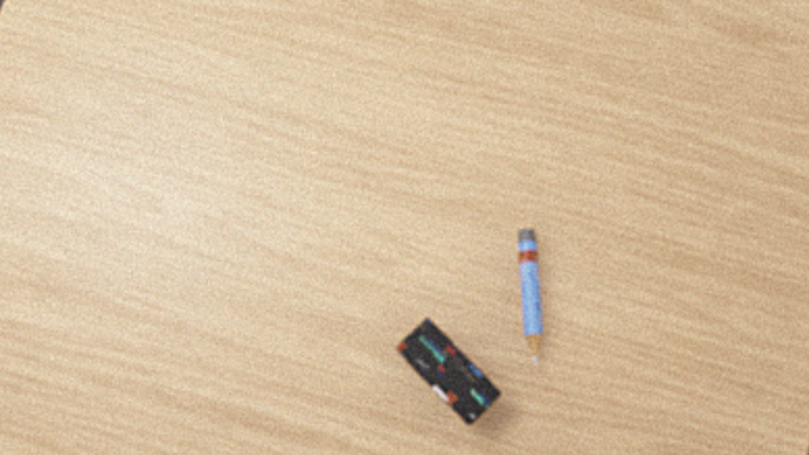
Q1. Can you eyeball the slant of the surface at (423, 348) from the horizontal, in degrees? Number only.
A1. 0

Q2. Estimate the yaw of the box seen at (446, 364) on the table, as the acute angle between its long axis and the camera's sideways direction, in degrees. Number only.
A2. 47

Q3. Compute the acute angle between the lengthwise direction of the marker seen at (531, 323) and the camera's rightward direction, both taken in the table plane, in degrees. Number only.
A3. 88

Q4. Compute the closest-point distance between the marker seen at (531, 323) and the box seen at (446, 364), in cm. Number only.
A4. 4

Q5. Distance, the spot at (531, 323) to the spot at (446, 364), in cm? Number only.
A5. 9

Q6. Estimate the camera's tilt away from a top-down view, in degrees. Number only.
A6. 15

